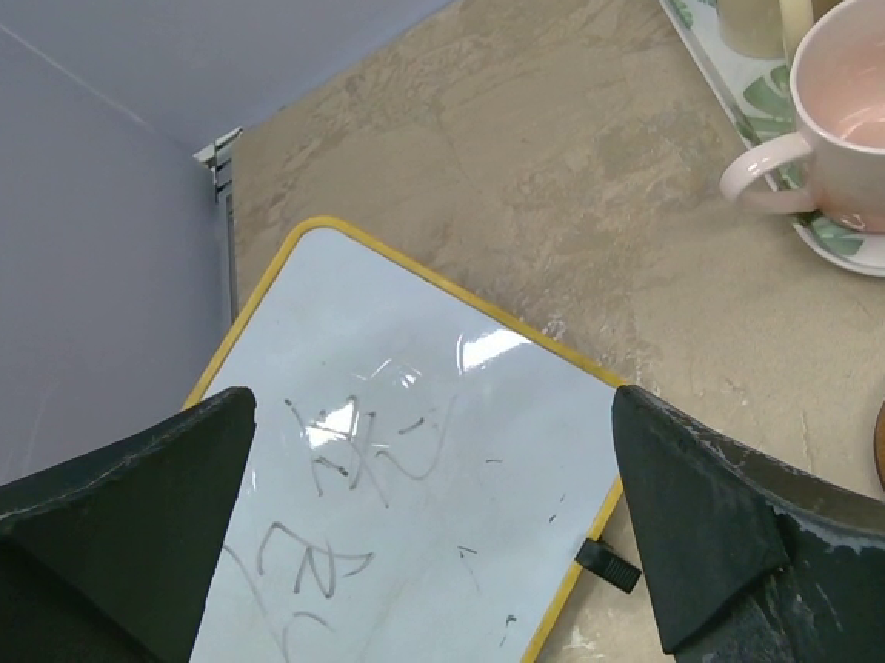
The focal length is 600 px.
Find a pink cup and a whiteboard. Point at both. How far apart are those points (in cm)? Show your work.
Pink cup: pixel (868, 79), depth ≈ 29.9 cm
Whiteboard: pixel (431, 474), depth ≈ 29.7 cm
Difference in the image plane ≈ 29.7 cm
Depth difference = 29.9 − 29.7 = 0.2 cm
Total distance = √(difference in the image plane² + depth difference²) = √(29.7² + 0.2²) = 29.7 cm
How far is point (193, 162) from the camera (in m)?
0.640
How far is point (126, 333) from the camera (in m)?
0.470
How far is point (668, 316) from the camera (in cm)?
34.6
